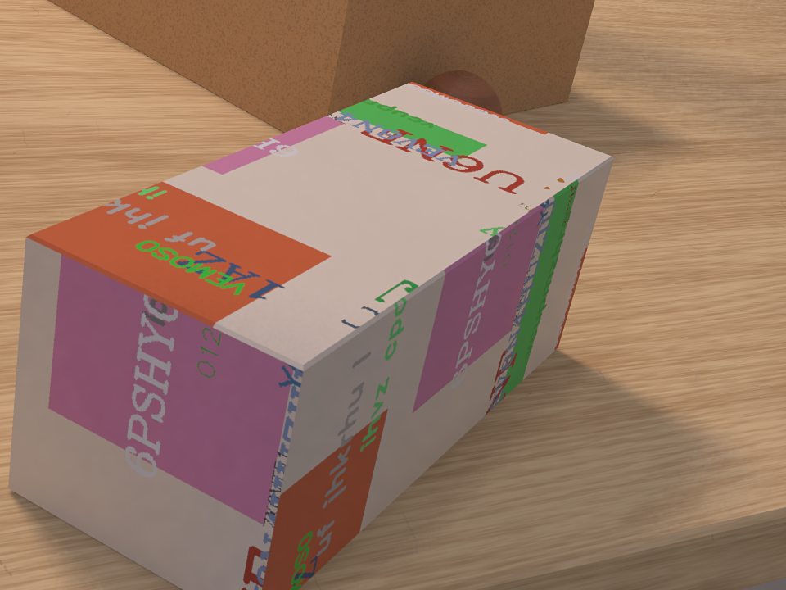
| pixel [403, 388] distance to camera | 31.7 centimeters |
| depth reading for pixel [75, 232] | 29.2 centimeters |
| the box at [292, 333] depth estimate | 27.1 centimeters |
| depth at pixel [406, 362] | 31.1 centimeters |
